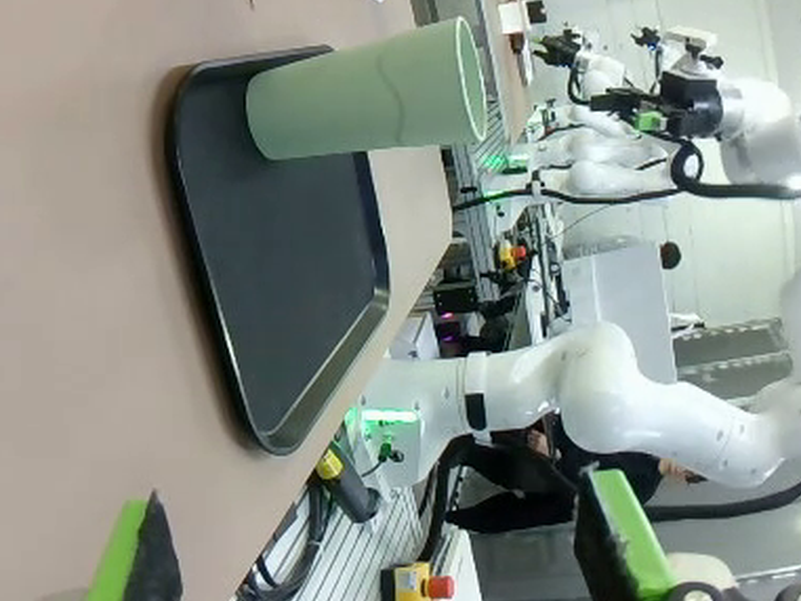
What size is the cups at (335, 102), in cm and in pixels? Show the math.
Physical span ≈ 16.8 cm
Edges: (246, 116), (481, 80)
Span in the image = √((481 - 246)² + (116 - 80)²) = 238 px
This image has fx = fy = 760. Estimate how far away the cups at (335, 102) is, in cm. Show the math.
Depth = focal length × physical span / span in the image = 760 × 16.8 / 238 = 53.6 cm
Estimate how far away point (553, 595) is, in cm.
361.3
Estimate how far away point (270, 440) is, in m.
0.483
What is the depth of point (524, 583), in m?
3.755
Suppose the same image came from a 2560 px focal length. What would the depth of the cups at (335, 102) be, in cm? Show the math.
Depth = focal length × physical span / span in the image = 2560 × 16.8 / 238 = 180.7 cm
